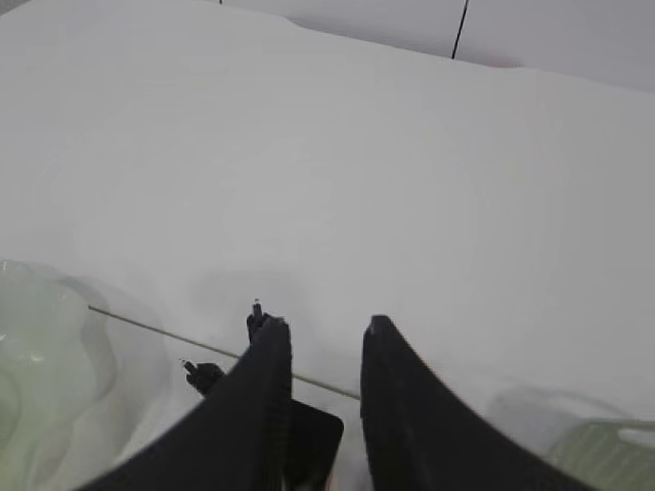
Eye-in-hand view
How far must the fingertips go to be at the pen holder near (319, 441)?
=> The pen holder near (319, 441) is 6.9 in away.
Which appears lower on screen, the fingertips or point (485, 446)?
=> In the camera image, point (485, 446) appears lower than the fingertips.
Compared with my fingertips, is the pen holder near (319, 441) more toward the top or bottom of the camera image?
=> The pen holder near (319, 441) is nearer the bottom of the camera image than the fingertips.
